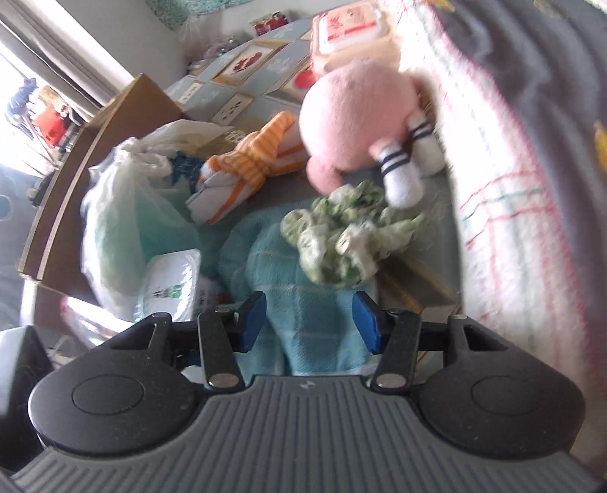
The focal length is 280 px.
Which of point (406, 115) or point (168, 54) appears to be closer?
point (406, 115)

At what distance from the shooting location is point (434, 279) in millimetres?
175

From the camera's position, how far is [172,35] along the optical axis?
1.49 meters

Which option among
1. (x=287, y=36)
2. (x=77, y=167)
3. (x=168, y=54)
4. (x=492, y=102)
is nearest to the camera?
(x=492, y=102)

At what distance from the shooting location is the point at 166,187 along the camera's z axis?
24.2 centimetres

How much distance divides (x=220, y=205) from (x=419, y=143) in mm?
170

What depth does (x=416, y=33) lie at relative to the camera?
0.21 meters

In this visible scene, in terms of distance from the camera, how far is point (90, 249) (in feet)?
0.72

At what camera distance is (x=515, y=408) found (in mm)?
40

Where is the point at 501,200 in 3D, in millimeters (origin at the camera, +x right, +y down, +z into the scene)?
(103, -17, 126)

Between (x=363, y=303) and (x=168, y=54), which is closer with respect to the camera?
(x=363, y=303)

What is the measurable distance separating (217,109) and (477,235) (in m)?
0.41

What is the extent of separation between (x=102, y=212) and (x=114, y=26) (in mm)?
1763

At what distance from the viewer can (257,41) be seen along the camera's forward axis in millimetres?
489

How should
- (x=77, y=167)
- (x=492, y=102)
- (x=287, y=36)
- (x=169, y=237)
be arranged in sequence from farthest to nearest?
(x=77, y=167)
(x=287, y=36)
(x=169, y=237)
(x=492, y=102)

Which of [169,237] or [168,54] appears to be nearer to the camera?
[169,237]

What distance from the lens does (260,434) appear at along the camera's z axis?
4.2cm

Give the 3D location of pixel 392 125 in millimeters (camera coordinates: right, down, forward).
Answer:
(60, -76, 186)

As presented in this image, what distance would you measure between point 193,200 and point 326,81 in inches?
5.93

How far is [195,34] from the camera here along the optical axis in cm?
151.1

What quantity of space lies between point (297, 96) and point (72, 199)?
0.33 m

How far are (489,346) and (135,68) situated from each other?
191.1 cm

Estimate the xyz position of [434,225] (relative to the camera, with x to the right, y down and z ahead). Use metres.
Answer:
(0.090, -0.006, 0.191)
